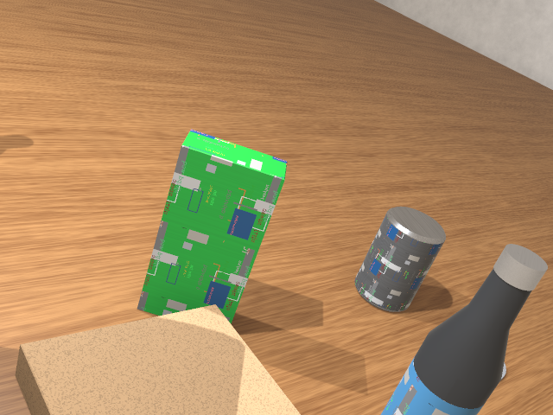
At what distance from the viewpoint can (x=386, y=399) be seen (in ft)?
1.920

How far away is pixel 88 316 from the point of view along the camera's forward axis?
0.551 meters

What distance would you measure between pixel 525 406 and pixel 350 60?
1366 mm

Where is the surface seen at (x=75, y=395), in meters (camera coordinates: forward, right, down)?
(0.430, -0.145, 0.136)

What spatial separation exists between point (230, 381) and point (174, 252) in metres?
0.129

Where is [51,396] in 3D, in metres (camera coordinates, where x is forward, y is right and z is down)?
(0.423, -0.160, 0.134)

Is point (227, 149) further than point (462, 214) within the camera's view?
No

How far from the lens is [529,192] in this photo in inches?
50.81

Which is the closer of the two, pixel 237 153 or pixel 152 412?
pixel 152 412

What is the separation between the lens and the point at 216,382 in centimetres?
48.4

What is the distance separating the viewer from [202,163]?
50.3 centimetres

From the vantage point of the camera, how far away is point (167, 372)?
1.564 feet

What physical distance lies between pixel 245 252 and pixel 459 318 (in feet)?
0.652

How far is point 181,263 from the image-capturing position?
551mm

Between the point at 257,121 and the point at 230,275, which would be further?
the point at 257,121

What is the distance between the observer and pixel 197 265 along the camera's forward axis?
551mm

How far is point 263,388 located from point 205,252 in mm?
132
